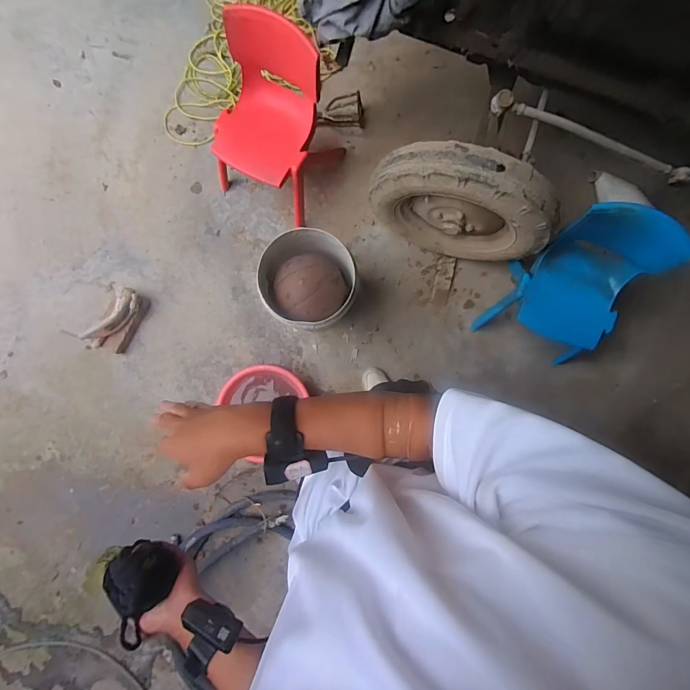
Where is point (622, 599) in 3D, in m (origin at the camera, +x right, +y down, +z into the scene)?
(0.104, 0.096, 0.138)

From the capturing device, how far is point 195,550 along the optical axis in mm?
1346

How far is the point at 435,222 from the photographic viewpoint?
122.5cm

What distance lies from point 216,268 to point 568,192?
1.445m

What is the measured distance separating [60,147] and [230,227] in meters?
0.805

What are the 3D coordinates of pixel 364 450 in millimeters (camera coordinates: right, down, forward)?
(19, 104, 364)

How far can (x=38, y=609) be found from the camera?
135.5cm

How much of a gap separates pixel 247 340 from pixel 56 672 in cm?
142.8

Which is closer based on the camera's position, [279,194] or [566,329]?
[566,329]

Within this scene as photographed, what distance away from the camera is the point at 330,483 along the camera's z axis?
467mm

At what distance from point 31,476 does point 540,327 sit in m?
1.920

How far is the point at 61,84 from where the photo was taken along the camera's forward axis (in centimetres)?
152.3

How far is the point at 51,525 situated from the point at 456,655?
1760 millimetres

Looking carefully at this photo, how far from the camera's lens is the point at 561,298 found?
1214 mm

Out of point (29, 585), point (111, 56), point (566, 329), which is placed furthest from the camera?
point (111, 56)

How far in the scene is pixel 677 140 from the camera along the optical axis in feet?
3.418

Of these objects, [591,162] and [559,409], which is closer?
[591,162]

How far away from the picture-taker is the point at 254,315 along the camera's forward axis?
1450mm

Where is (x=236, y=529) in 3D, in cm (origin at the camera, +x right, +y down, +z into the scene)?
(-40.3, 68.3, 136.0)

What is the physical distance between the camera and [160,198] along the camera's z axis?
4.888 ft

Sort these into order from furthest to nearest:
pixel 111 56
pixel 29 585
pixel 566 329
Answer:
pixel 111 56, pixel 29 585, pixel 566 329

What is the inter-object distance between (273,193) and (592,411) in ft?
5.289

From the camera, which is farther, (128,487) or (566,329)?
(128,487)
